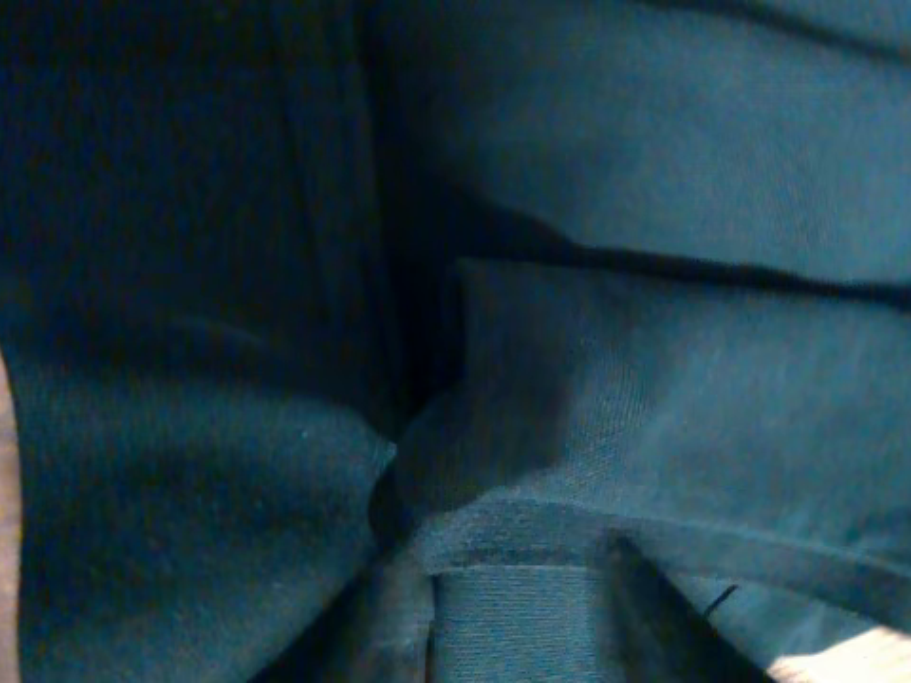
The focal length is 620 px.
I want to point straight at the fabric @ (473, 283). In my camera view, up or down? Up, in the camera frame.
How far does the TCP still need to travel forward to reach the level of the fabric @ (473, 283) (centimeters)? A rough figure will do. Roughly 3cm.
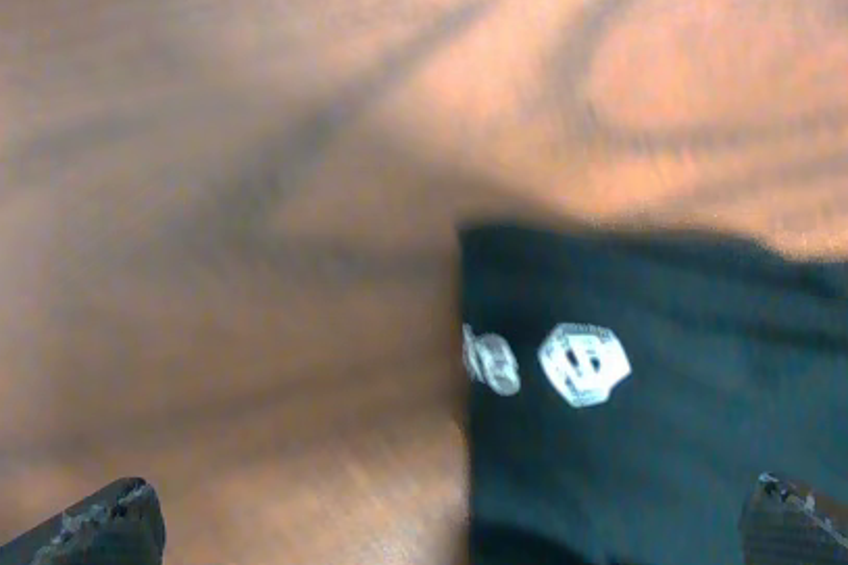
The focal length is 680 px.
How far does the TCP still need to travel forward to reach the level of the black fabric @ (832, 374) (centimeters)? A rough figure will do. Roughly 7cm.
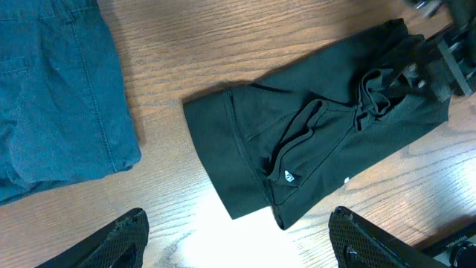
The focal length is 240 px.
How far does the TCP still need to travel forward to reach the level of the fabric @ (293, 130) (centimeters)? A rough figure will do. Roughly 26cm.
